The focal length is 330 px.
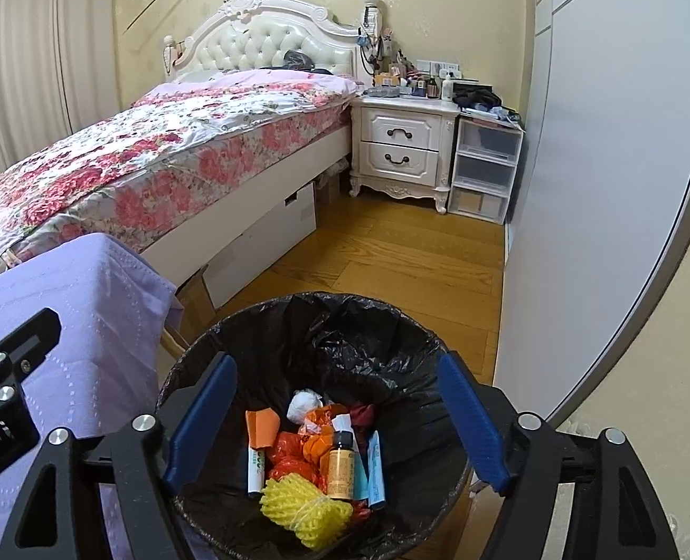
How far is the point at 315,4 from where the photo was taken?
59.11 inches

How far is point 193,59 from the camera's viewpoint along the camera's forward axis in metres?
1.956

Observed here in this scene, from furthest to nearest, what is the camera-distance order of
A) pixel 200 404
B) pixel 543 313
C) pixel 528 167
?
pixel 528 167, pixel 543 313, pixel 200 404

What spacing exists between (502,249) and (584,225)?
102.9 centimetres

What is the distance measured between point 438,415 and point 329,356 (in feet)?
0.451

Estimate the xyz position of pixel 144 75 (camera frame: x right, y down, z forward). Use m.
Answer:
(-1.956, -1.994, 2.261)

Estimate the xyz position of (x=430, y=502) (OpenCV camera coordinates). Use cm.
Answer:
(6.4, 16.4, 19.3)

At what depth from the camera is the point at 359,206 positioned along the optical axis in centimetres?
170.0

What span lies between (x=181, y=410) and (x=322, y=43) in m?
2.148

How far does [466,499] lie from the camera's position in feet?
1.992

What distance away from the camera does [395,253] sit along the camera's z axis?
1372 millimetres

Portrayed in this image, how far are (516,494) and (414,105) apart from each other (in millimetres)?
1593

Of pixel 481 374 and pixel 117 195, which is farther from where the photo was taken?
pixel 481 374

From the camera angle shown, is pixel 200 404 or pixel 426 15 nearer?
pixel 200 404

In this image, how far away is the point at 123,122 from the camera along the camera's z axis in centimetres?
120.2

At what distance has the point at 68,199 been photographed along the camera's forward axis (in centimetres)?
48.6

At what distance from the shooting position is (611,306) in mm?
280
